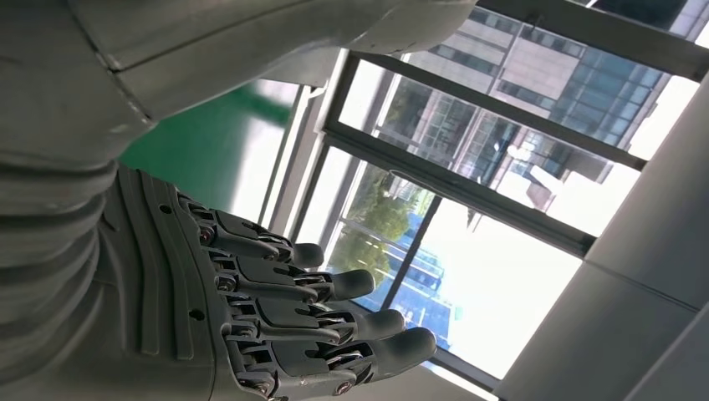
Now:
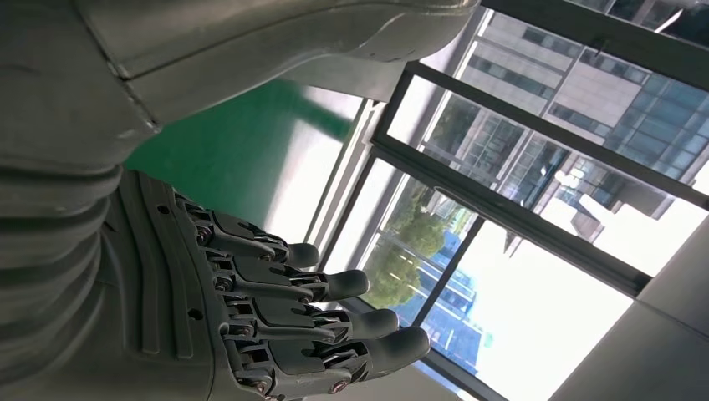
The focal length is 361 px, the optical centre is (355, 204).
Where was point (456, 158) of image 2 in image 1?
[413, 141]
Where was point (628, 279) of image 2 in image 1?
[576, 241]
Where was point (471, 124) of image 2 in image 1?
[425, 105]
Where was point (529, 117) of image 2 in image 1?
[478, 95]
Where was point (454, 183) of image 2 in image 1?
[411, 165]
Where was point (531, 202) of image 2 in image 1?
[487, 178]
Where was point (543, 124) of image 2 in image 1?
[492, 102]
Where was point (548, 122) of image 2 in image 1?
[496, 99]
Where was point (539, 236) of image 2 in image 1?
[496, 210]
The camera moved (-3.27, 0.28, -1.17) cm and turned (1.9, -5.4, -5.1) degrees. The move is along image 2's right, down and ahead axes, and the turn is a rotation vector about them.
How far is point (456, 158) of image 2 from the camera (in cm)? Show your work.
In image 1: (413, 141)
Lens distortion: small
Without the rotation = (413, 141) rotated by (-1.9, 5.4, 5.1) degrees = (453, 159)
Disparity in x = 453 - 456 = -3 px, too small to triangulate
Depth by eye ≈ 262.0 cm
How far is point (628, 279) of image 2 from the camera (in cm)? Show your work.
In image 1: (576, 241)
Lens distortion: small
Without the rotation = (576, 241) rotated by (-1.9, 5.4, 5.1) degrees = (622, 278)
Disparity in x = 622 - 628 = -6 px, too small to triangulate
Depth by eye ≈ 228.2 cm
